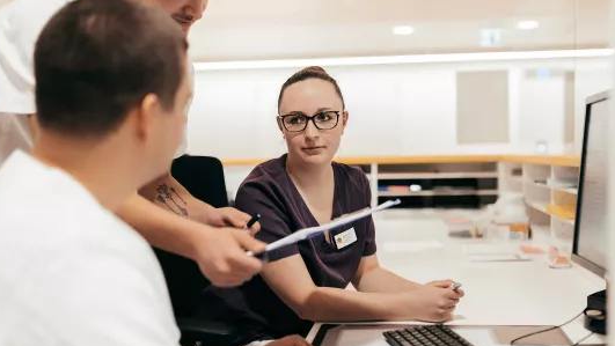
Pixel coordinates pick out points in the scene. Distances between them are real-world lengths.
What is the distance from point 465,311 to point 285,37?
484 cm

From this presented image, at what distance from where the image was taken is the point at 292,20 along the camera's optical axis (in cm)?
528

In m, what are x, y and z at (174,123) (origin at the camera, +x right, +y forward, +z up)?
(-0.15, 0.70, 0.06)

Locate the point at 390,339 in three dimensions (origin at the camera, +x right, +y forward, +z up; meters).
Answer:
(0.15, 1.11, -0.31)

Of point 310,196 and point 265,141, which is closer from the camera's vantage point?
point 310,196

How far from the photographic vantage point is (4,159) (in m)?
1.13

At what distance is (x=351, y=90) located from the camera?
22.7ft

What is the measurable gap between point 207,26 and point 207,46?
0.85 m

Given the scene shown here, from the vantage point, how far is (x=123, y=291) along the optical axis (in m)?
0.56

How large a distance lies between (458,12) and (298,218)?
407cm

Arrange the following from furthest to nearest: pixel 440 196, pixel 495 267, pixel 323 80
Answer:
1. pixel 440 196
2. pixel 495 267
3. pixel 323 80

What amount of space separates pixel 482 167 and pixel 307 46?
2226 mm

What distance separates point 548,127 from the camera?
277 inches

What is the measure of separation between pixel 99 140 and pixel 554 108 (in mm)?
7115

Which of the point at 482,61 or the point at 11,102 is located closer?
the point at 11,102

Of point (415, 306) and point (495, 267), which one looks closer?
point (415, 306)

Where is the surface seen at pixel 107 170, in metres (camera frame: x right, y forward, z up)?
(-0.22, 0.66, 0.00)

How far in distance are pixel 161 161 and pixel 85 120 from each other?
100mm

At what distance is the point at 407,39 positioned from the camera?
6.15 meters

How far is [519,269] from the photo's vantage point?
2143 mm

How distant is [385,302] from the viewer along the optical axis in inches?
51.7

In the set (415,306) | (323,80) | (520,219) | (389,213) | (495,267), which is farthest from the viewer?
(389,213)

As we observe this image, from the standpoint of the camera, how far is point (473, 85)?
689 cm
